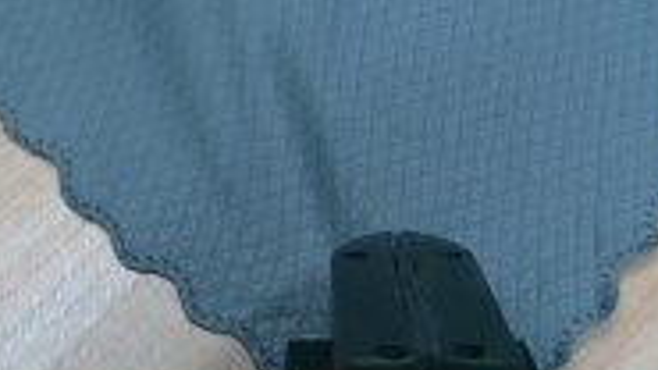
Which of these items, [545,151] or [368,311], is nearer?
[368,311]

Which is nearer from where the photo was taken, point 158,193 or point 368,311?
point 368,311

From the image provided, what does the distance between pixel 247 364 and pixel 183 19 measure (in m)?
0.062

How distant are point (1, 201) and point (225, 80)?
41 millimetres

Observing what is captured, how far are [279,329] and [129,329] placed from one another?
0.87 inches

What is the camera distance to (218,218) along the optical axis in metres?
0.120

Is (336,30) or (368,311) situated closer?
(368,311)

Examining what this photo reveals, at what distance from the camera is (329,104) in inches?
5.09

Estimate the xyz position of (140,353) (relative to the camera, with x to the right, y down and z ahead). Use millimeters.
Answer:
(-28, 25, 111)

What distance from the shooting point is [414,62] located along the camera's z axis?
133mm

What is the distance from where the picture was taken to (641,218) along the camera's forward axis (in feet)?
0.398

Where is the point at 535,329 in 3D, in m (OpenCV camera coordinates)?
(0.030, 0.021, 0.113)

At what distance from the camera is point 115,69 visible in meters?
0.132

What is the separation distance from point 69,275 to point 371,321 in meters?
0.057

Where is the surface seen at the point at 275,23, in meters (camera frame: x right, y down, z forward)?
(-0.009, -0.028, 0.136)

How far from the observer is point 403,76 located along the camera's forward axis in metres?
0.132

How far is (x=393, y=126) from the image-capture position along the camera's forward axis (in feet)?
0.419

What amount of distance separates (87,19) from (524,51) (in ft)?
0.247

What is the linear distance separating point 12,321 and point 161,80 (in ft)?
0.151

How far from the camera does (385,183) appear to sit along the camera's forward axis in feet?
0.404

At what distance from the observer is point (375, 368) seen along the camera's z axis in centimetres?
7.4
